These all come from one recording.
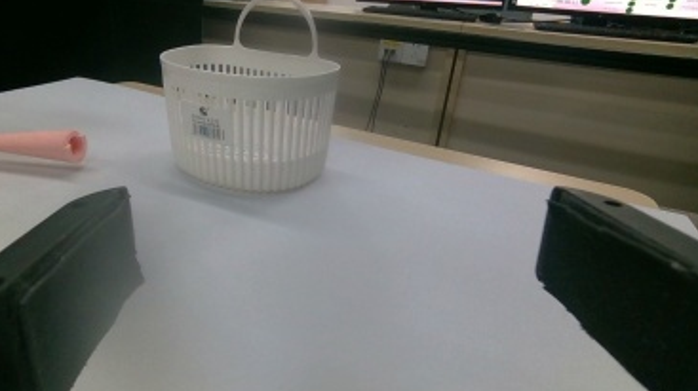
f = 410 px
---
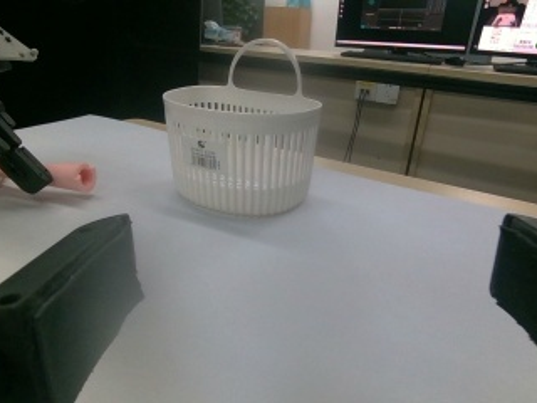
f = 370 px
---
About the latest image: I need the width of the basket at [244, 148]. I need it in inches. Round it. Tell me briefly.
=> Maybe 6 inches.
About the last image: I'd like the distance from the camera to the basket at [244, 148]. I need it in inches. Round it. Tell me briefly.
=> 12 inches.
